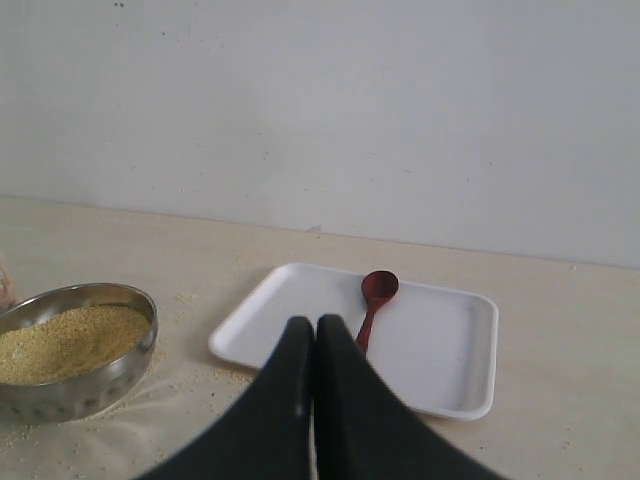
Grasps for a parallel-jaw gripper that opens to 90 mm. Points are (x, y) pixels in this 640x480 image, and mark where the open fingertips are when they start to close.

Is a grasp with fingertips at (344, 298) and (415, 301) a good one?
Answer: Yes

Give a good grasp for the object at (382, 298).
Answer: [[349, 295], [409, 299]]

